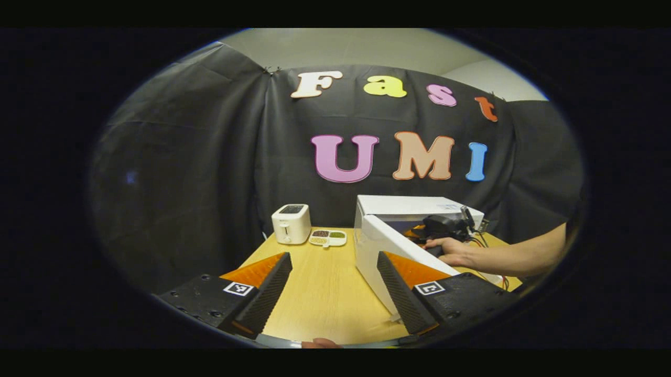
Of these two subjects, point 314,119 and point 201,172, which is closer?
point 201,172

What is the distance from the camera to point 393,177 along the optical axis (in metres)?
0.76

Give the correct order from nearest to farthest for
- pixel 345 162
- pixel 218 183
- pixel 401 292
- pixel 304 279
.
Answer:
pixel 401 292 → pixel 304 279 → pixel 218 183 → pixel 345 162

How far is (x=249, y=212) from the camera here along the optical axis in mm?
793

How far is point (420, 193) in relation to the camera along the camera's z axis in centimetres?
76.7

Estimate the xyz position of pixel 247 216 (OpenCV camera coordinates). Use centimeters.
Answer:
(-45.1, 14.3, 78.0)

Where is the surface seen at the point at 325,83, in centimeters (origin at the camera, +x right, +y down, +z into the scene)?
(-4.5, -61.8, 66.9)

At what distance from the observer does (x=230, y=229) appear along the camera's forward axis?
673 mm

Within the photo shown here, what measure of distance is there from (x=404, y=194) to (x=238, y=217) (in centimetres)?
83.1

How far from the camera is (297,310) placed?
0.32 metres

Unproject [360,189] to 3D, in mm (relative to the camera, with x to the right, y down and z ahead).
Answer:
(126, -16, 786)

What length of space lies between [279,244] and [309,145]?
53.8cm

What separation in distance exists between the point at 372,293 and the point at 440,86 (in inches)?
44.98

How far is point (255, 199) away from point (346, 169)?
1.685ft

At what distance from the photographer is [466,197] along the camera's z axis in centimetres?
75.5

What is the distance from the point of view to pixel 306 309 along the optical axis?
1.077 feet

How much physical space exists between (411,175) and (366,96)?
0.49m

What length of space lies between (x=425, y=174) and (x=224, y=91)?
1.06m

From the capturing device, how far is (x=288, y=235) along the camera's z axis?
2.042ft

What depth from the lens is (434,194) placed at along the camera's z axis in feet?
2.51

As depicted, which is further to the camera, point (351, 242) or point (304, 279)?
point (351, 242)

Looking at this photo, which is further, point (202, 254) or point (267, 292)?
point (202, 254)

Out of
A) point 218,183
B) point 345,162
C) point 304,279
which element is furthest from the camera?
point 345,162
